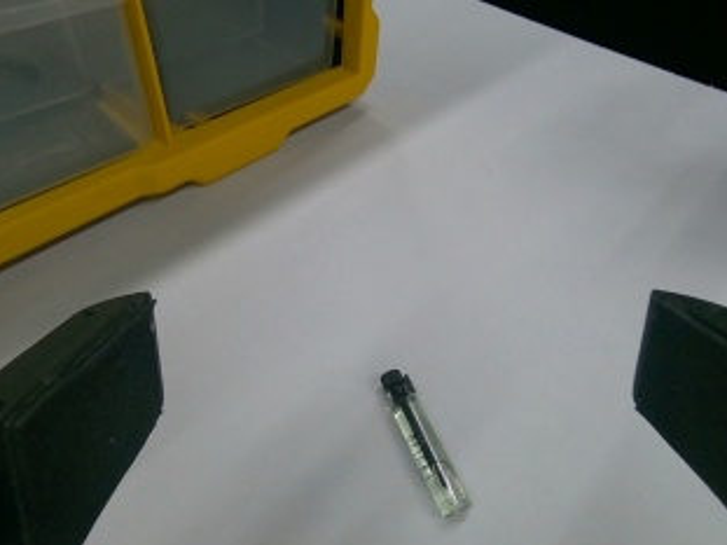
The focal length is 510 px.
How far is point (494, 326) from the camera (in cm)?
21.0
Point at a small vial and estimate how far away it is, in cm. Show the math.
Position in the image: (431, 459)
Endpoints: (388, 372), (458, 512)
Size in pixels = √((458 − 388)² + (512 − 372)²) = 157 px
Physical size ≈ 5.1 cm
Depth = focal length × physical size ÷ size in pixels = 510 × 5.1 ÷ 157 = 16.6 cm
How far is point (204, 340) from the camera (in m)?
0.20
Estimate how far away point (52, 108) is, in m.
0.20
